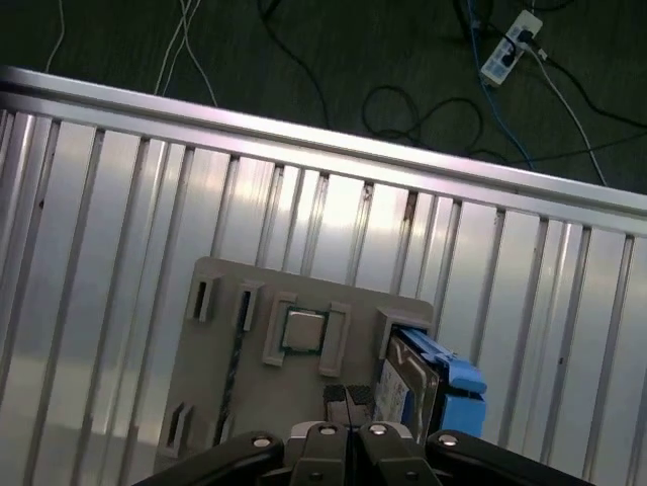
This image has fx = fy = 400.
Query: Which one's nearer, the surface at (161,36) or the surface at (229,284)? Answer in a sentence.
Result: In the comparison between the surface at (161,36) and the surface at (229,284), the closer to the camera is the surface at (229,284).
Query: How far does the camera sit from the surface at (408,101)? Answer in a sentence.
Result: The depth of the surface at (408,101) is 1201 millimetres.
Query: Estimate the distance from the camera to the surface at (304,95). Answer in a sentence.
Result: Measured from the camera, the surface at (304,95) is 1198 millimetres away.
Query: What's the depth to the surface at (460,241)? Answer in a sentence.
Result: In this image, the depth of the surface at (460,241) is roughly 354 millimetres.
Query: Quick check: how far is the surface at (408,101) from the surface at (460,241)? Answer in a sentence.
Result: The 3D distance between the surface at (408,101) and the surface at (460,241) comes to 961 millimetres.
